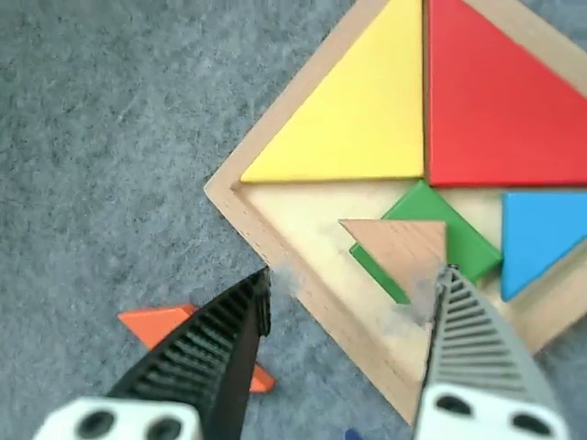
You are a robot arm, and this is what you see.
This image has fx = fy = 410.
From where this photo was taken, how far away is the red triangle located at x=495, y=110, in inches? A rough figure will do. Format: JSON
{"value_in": 5}

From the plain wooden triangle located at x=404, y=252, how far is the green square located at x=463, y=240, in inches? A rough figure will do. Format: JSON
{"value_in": 1}

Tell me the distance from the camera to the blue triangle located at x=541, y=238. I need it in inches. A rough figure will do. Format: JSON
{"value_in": 5}

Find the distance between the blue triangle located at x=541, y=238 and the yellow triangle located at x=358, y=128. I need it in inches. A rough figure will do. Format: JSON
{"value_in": 3}

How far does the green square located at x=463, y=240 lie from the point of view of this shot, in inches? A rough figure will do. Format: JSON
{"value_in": 5}

